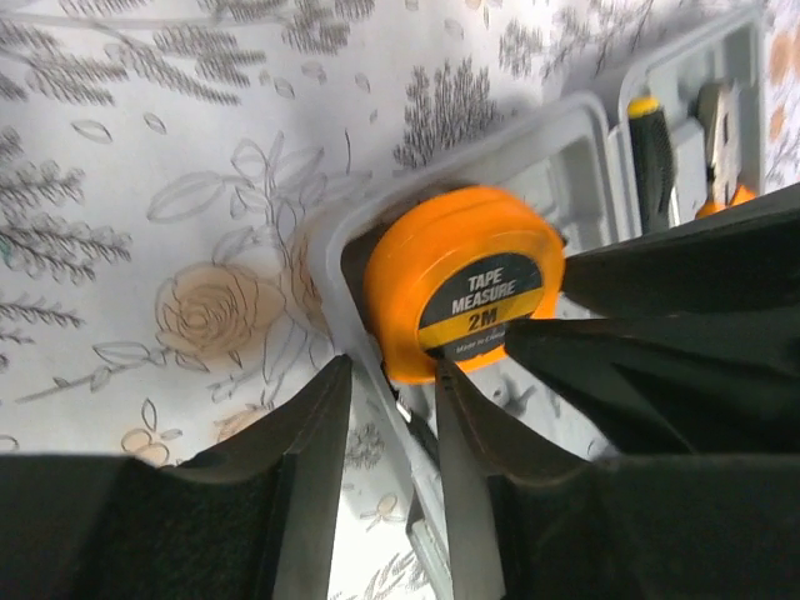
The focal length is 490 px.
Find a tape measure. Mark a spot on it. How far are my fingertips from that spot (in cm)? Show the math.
Where the fingertips would meet: pixel (390, 367), depth ≈ 14.9 cm
Tape measure: pixel (470, 261), depth ≈ 12.5 cm
Forward = object depth − fingertip depth = 12.5 − 14.9 = -2.4 cm
Right of the fingertips ≈ 2.1 cm
Down from the fingertips ≈ -3.0 cm
Total distance = √(forward² + right² + down²) = √((-2.4)² + 2.1² + (-3.0)²) = 4.4 cm
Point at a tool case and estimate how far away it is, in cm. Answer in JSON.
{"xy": [563, 156], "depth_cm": 17.2}
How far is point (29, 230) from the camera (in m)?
0.10
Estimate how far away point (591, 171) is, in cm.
17.4
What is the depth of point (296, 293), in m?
0.14
